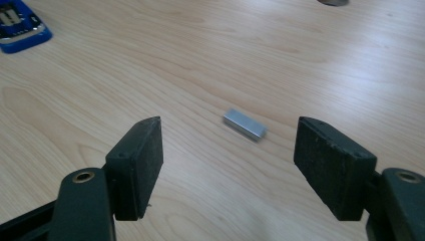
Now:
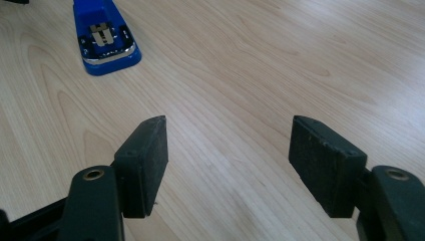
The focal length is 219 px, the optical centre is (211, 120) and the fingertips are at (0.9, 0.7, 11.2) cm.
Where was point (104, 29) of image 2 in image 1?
[8, 10]
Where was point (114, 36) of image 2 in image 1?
[22, 18]
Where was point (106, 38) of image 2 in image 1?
[13, 19]
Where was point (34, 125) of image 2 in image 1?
out of view
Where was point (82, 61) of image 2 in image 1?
out of view
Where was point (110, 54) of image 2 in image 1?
[20, 33]
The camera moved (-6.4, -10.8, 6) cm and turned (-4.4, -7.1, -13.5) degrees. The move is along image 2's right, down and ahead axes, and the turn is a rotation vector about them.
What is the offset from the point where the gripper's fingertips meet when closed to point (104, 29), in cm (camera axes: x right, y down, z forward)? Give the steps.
In image 1: (8, 10)
Lens distortion: small
With the camera's turn undone = (8, 10) rotated by (4.4, 7.1, 13.5) degrees = (76, -40)
Disparity in y = -40 - 29 = -69 px
Pixels from centre = -40 - 120 = -160 px
Depth = (focal length · move down - pixels from centre · move ahead) / disparity = (219 · (-10.8) - (-160) · 6) / (-69) = (-2365.2 - (-960)) / (-69) = -1405.2 / (-69) = 20.4 cm
Right of the camera = (x - centre x) · depth / focal length = (104 - 211) · 20.4 / 219 = -10.0 cm
Down from the camera = (y - centre y) · depth / focal length = (29 - 120) · 20.4 / 219 = -8.5 cm
From the fingertips = (right, down, depth) - fingertips = (-10.0, -8.5, 20.4) - (0.9, 0.7, 11.2) = (-10.9, -9.2, 9.2) cm
Between the fingers? no
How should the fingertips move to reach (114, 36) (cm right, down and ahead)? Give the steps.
In image 1: (22, 18)
Lens distortion: small
With the camera's turn undone = (22, 18) rotated by (4.4, 7.1, 13.5) degrees = (86, -30)
Disparity in y = -30 - 36 = -66 px
Pixels from centre = -30 - 120 = -150 px
Depth = (focal length · move down - pixels from centre · move ahead) / disparity = (219 · (-10.8) - (-150) · 6) / (-66) = (-2365.2 - (-900)) / (-66) = -1465.2 / (-66) = 22.2 cm
Right of the camera = (x - centre x) · depth / focal length = (114 - 211) · 22.2 / 219 = -9.8 cm
Down from the camera = (y - centre y) · depth / focal length = (36 - 120) · 22.2 / 219 = -8.5 cm
From the fingertips = (right, down, depth) - fingertips = (-9.8, -8.5, 22.2) - (0.9, 0.7, 11.2) = (-10.7, -9.2, 11.0) cm
Between the fingers? no
